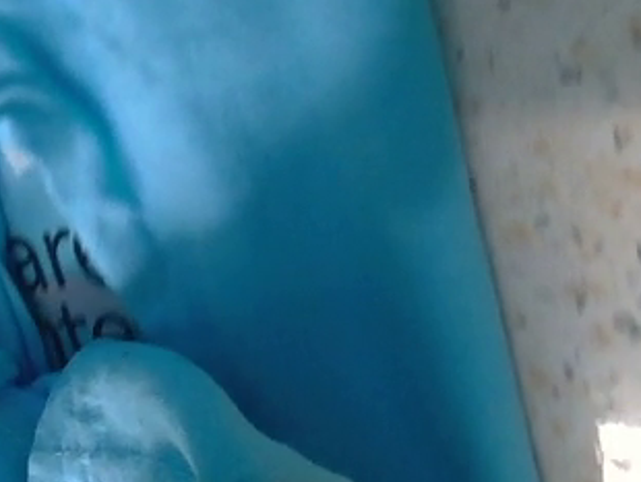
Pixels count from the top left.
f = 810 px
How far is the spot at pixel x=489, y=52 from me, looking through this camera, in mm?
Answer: 124mm
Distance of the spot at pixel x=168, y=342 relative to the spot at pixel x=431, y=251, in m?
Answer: 0.058m
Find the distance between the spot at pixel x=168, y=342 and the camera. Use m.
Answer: 0.158m
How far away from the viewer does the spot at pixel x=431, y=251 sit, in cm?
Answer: 13.0cm
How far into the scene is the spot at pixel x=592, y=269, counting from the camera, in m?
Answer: 0.129m
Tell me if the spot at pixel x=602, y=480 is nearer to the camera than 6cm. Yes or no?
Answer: no
